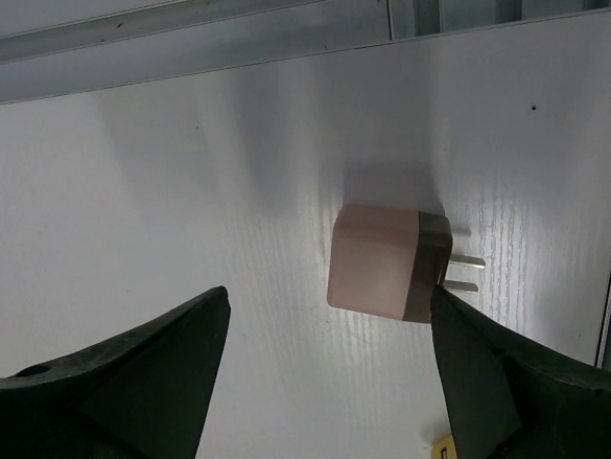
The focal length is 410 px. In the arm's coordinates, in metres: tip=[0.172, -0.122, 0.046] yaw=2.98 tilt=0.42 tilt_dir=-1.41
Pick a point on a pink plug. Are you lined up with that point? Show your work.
Pink plug: pixel (389, 262)
Where the gripper would land: (335, 277)
Error right in the image ~ 0.021 m
Error up in the image ~ 0.009 m
Image right, in the arm's axes = (cos(yaw), sin(yaw)) = (cos(2.98), sin(2.98)) = (-0.987, 0.161)
Image up, in the arm's axes = (-sin(yaw), cos(yaw)) = (-0.161, -0.987)
Move = error right * image right + error up * image up = 0.021 * (-0.987, 0.161) + 0.009 * (-0.161, -0.987) = (-0.022, -0.006) m
New position = tip + move = (0.172, -0.122) + (-0.022, -0.006) = (0.150, -0.128) m
Length of the move = sqrt((-0.022)**2 + (-0.006)**2) = 0.023 m
Lined up (within 0.02 m)? 0.023 >= 0.02, so no
